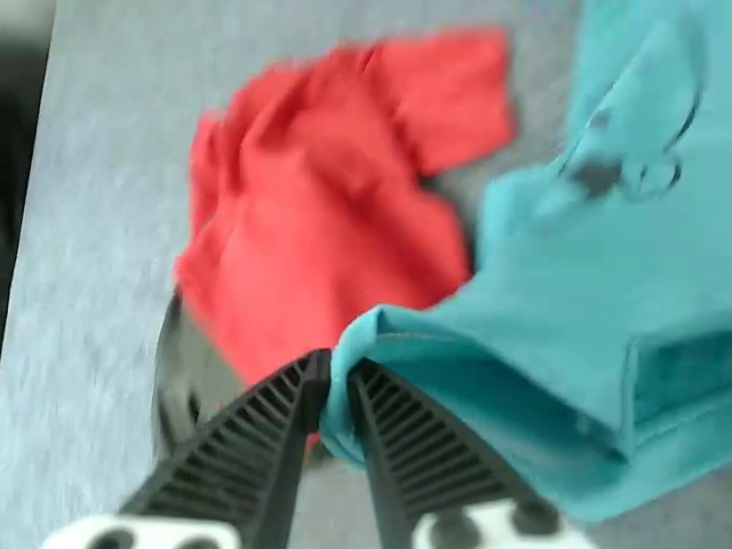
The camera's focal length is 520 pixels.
nearer item, the point at (309, 144) vs the point at (65, 315)	the point at (309, 144)
viewer distance to the point at (410, 102)	31 cm
the point at (324, 318) depth value	22 cm
distance from camera to the point at (302, 220)	24 cm
